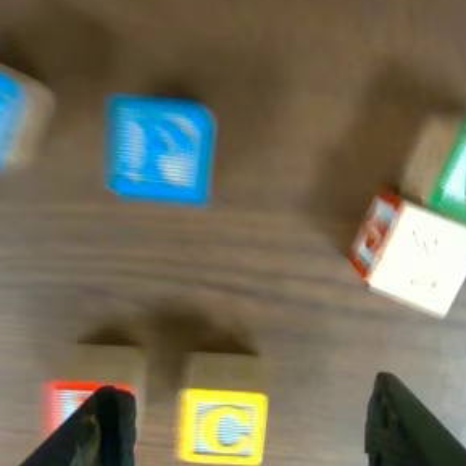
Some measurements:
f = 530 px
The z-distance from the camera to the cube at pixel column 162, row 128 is 16.7 cm.
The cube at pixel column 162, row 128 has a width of 3.3 cm.
